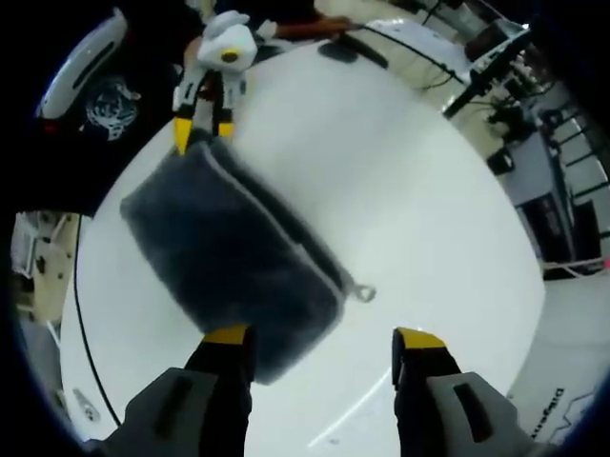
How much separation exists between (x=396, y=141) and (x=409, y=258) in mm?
207

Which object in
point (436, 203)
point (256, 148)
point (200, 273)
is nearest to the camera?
point (200, 273)

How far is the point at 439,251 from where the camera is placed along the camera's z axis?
11.39 inches

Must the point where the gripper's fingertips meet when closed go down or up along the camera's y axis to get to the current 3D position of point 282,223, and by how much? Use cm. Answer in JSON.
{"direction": "up", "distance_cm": 7.4}

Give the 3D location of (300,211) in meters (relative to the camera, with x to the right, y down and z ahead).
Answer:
(-0.021, -0.034, 0.262)

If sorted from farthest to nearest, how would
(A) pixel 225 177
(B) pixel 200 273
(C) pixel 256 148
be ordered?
(C) pixel 256 148
(A) pixel 225 177
(B) pixel 200 273

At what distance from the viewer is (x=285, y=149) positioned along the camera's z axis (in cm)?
27.5

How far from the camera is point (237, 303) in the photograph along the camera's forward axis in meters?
0.21

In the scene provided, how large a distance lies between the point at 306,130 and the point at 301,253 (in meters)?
0.20

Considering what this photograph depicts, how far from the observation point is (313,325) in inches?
8.48

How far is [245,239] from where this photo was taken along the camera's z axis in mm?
220

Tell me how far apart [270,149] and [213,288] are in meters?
0.21

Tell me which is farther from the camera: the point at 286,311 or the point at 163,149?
the point at 163,149

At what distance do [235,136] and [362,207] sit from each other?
221 mm

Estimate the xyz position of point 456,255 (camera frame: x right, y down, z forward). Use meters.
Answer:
(0.245, 0.031, 0.295)

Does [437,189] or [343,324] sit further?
[437,189]

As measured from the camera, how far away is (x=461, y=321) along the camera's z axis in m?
0.28

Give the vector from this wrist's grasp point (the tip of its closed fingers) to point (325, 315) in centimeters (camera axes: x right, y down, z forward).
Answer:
(-0.2, 3.3, 9.0)

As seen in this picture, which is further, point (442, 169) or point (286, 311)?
point (442, 169)

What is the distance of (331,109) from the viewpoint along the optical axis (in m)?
0.30

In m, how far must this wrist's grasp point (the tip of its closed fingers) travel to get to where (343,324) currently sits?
0.13

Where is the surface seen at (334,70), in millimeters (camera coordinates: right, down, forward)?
(37, -367, 329)

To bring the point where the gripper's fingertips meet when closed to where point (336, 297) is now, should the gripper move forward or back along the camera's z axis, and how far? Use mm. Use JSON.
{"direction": "forward", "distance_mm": 94}

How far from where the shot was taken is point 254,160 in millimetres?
264

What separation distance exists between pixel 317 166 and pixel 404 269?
7.71 inches

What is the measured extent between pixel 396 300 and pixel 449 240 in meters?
0.15

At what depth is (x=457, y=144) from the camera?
0.35 metres
